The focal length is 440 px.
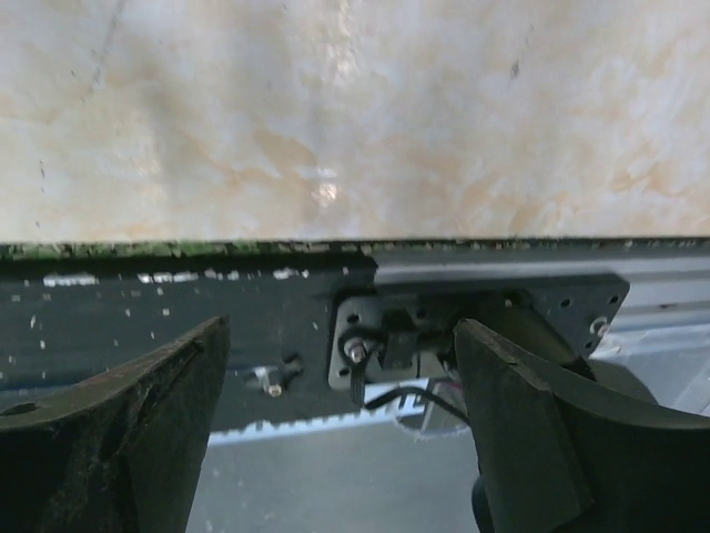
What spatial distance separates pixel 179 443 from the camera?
0.104 m

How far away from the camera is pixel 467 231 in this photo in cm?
23.3

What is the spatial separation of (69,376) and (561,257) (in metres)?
0.279

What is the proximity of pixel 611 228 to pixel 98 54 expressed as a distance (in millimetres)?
273

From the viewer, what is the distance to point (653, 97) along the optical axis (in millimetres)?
217

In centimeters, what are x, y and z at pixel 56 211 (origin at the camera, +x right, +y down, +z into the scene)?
(-12.0, -2.4, 17.3)

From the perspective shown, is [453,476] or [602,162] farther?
[453,476]

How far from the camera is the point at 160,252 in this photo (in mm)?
197

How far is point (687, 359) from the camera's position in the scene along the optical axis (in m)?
0.369

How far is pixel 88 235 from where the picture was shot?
0.598 feet

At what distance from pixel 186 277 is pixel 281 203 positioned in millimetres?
56

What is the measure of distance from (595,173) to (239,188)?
7.38 inches

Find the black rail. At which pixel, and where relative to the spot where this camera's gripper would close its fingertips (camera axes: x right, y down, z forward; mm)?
[133, 311], offset (-101, -1, 56)

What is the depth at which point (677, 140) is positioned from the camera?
236mm

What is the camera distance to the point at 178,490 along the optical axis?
104mm

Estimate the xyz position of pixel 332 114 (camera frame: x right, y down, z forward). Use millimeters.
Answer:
(-9, -64, 180)

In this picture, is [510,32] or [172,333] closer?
[510,32]

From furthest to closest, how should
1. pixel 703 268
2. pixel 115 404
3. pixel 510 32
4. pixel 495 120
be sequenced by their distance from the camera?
pixel 703 268 → pixel 495 120 → pixel 510 32 → pixel 115 404

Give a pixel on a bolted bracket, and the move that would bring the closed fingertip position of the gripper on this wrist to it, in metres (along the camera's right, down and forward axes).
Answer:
(477, 311), offset (0.074, 0.003, 0.099)
